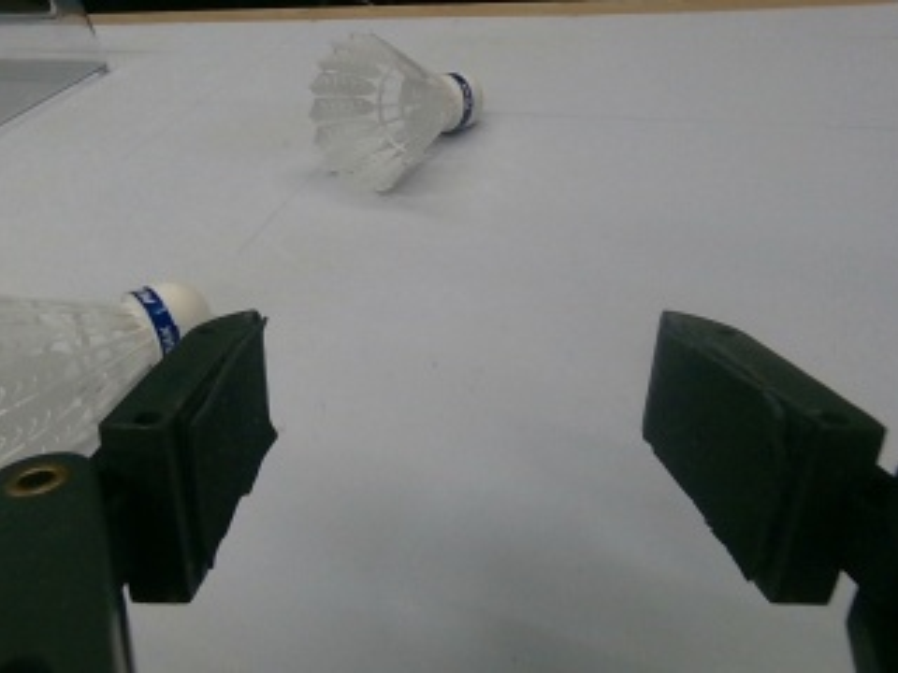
the white shuttlecock at 385,105 z-depth: 26 centimetres
the white shuttlecock at 385,105 width across: 6 centimetres
